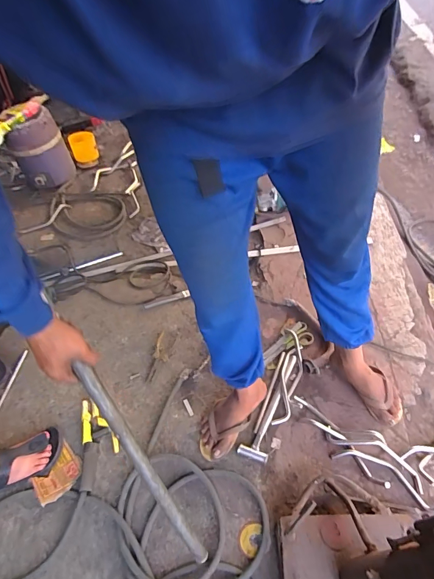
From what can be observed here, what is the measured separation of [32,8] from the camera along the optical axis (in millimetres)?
249

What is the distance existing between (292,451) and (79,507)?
52.4 cm

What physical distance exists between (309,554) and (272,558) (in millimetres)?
83

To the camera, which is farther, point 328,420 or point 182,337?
point 182,337

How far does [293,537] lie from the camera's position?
0.673 m

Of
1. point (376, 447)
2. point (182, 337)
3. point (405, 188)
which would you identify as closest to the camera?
point (376, 447)

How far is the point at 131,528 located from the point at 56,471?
9.65 inches

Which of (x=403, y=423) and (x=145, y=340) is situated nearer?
(x=403, y=423)

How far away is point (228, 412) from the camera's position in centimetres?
90.8

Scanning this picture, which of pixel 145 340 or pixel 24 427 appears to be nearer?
pixel 24 427

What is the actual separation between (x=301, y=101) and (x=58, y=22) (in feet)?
0.972

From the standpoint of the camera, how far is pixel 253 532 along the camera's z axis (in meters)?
0.737

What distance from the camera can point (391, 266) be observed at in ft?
4.172

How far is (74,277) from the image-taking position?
1354 millimetres

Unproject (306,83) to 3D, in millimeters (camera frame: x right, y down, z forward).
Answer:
(102, -219, 468)

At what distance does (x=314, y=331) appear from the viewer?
110.9 centimetres

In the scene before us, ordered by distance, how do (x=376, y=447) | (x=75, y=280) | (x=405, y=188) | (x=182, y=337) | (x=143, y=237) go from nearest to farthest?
(x=376, y=447) → (x=182, y=337) → (x=75, y=280) → (x=143, y=237) → (x=405, y=188)

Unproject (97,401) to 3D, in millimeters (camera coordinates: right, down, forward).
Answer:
(-182, 178, 562)

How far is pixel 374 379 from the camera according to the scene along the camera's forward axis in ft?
3.023

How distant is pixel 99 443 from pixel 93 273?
0.651 metres

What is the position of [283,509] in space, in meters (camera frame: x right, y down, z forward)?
(0.151, 0.504, 0.774)

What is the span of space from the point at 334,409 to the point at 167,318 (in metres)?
0.575

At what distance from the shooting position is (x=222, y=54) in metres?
0.308
